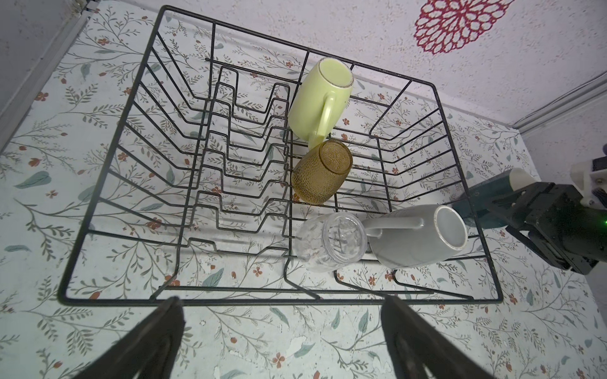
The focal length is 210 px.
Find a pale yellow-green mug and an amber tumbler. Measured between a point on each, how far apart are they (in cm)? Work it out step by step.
Pale yellow-green mug: pixel (325, 90), depth ≈ 29.5 cm
Amber tumbler: pixel (321, 171), depth ≈ 27.7 cm
Difference in the image plane ≈ 10.8 cm
Depth difference = 29.5 - 27.7 = 1.8 cm
Straight-line distance = √(difference in the image plane² + depth difference²) = √(10.8² + 1.8²) = 10.9 cm
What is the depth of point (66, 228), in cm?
26.0
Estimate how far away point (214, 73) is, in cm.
41.1
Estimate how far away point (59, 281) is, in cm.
24.0
